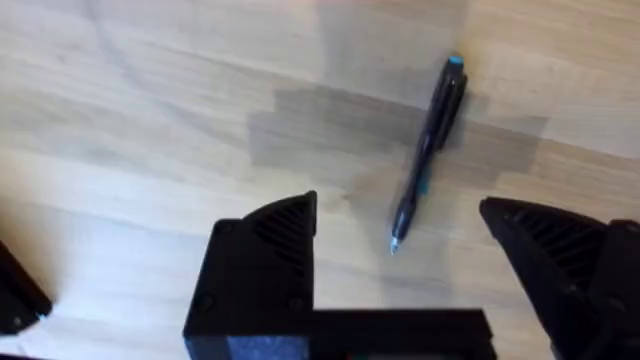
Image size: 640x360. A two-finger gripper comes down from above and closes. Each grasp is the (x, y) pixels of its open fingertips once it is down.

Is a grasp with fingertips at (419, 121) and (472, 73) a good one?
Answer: No

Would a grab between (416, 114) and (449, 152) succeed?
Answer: No

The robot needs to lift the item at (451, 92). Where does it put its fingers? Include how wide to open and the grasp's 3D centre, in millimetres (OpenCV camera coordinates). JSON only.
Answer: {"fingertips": [[406, 128], [460, 139]], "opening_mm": 35, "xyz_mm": [72, -32, 227]}

